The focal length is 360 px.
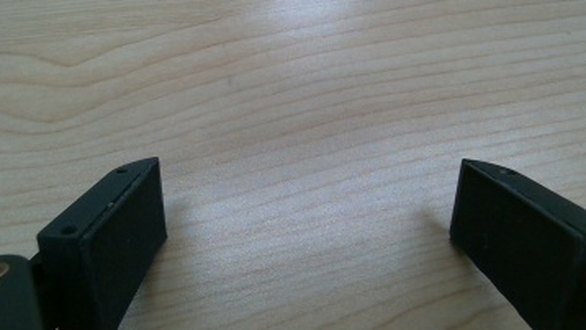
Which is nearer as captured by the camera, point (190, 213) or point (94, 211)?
point (94, 211)

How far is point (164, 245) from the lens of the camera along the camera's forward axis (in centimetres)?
10.2

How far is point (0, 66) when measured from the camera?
0.417 feet

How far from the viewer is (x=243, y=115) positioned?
12.2 centimetres

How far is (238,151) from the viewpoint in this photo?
11.6 centimetres

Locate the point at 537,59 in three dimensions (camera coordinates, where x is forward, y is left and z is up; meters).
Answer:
(0.139, -0.094, 0.041)

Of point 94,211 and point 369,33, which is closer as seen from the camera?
point 94,211

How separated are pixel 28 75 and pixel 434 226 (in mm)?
150

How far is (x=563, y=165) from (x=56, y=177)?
16.4 centimetres

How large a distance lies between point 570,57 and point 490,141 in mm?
56

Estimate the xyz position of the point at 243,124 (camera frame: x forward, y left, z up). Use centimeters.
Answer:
(12.0, 1.7, 1.4)

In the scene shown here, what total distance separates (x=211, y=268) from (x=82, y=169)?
54mm

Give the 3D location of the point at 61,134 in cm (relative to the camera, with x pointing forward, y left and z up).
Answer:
(11.6, 7.8, 1.0)

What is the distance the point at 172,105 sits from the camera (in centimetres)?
12.3

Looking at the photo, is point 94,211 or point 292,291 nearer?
point 94,211

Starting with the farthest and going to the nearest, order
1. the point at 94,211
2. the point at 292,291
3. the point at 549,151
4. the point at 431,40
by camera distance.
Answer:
the point at 431,40, the point at 549,151, the point at 292,291, the point at 94,211

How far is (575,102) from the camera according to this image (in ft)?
0.43

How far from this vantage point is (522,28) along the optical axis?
146 millimetres

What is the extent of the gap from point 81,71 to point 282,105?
0.252ft

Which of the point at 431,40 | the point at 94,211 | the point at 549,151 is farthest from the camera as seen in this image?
the point at 431,40

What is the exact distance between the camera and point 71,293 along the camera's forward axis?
0.06 metres

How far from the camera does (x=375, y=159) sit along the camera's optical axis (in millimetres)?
117

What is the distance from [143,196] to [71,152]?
0.06 metres
